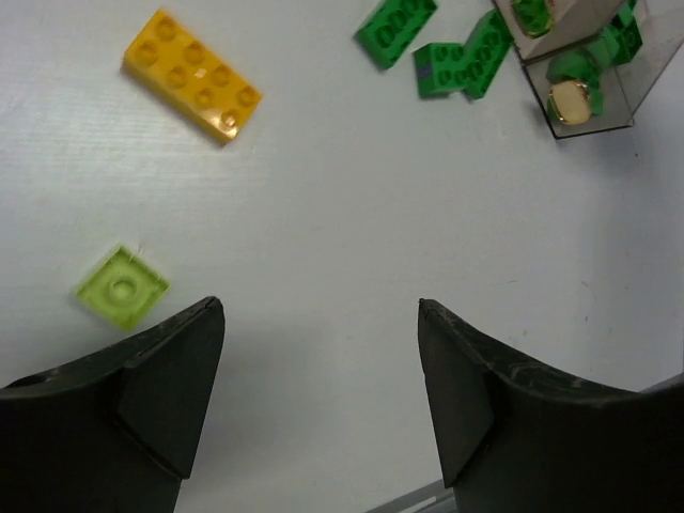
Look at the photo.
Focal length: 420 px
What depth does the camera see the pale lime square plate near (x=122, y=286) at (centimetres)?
Maybe 20.3 cm.

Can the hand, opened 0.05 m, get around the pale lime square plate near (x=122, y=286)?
Yes.

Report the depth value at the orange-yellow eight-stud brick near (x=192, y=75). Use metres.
Somewhere near 0.210 m.

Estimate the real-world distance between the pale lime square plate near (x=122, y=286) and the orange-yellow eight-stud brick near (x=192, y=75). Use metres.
Roughly 0.111 m.

